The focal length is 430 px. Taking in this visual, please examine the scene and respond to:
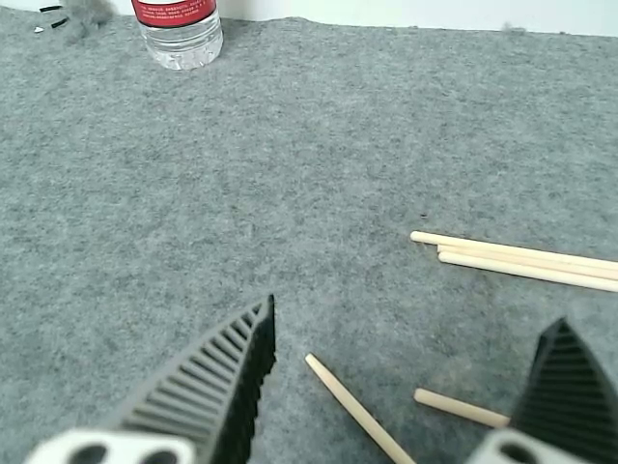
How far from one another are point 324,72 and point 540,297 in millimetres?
223

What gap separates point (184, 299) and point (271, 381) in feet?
0.201

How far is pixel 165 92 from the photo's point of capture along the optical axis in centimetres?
32.9

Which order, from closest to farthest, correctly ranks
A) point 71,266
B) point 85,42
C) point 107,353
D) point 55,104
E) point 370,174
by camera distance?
point 107,353 → point 71,266 → point 370,174 → point 55,104 → point 85,42

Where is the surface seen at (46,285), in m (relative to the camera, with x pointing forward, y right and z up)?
(0.224, -0.133, -0.027)

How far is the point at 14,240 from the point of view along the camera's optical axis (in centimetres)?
24.4

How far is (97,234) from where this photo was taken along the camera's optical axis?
24.5 centimetres

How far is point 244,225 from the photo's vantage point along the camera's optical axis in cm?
24.5

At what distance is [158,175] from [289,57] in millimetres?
153

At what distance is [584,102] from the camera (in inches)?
11.99

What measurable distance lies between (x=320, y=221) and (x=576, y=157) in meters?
0.167

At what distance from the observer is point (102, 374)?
194 millimetres

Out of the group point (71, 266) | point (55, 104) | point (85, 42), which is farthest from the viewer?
point (85, 42)

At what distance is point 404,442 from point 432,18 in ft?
1.094

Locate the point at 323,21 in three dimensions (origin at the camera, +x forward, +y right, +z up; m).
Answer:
(0.383, 0.014, 0.184)

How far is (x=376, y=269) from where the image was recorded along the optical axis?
22.4 centimetres

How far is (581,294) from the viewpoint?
21.2cm

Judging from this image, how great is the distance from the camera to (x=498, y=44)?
1.160 ft

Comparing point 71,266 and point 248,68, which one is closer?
point 71,266

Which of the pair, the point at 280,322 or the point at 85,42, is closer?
the point at 280,322

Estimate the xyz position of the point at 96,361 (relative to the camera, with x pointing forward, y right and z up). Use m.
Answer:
(0.198, -0.095, -0.058)

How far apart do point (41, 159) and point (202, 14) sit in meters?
0.153
